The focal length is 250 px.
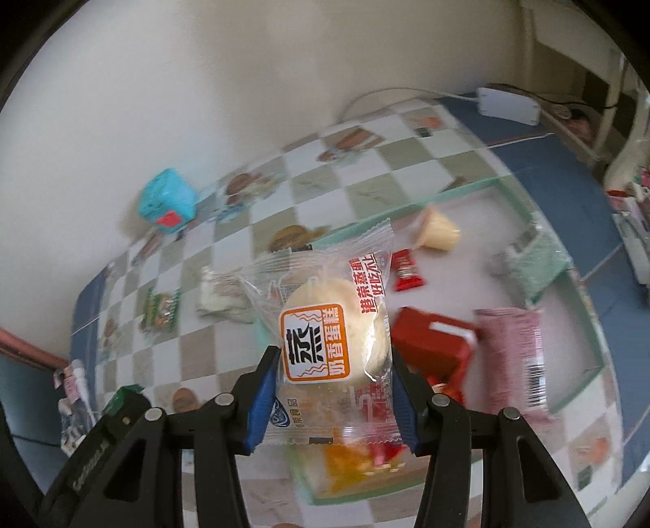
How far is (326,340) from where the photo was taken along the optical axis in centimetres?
9.1

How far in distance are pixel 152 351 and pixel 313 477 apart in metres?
0.289

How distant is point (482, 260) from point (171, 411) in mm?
408

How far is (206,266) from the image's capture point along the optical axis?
323mm

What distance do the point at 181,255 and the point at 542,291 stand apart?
18.43 inches

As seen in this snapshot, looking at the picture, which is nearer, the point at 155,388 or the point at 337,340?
the point at 337,340

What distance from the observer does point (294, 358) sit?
0.092 m

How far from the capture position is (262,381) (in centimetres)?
8.5

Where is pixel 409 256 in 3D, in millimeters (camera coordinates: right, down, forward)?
(76, -29, 228)

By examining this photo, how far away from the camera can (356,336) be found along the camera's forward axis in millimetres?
91

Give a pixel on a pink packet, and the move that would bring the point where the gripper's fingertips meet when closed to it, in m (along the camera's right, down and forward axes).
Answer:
[514,357], offset (0.133, 0.015, 0.011)

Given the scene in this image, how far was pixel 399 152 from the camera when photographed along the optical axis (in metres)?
0.302

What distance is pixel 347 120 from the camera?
1.180 feet

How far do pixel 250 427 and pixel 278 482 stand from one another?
7.64 inches

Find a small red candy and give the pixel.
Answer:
(408, 269)

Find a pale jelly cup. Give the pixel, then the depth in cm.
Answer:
[438,231], 20.7 cm

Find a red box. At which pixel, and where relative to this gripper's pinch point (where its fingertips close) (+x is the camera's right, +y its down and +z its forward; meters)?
[433,344], offset (0.074, 0.006, 0.036)

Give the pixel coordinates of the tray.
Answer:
(568, 284)

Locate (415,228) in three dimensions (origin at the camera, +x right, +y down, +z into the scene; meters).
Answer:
(0.090, -0.061, 0.247)

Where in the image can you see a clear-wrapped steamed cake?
(336,330)

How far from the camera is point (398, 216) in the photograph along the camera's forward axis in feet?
0.783

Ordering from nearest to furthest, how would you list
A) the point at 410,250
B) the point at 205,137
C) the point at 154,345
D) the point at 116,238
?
the point at 410,250 → the point at 154,345 → the point at 205,137 → the point at 116,238
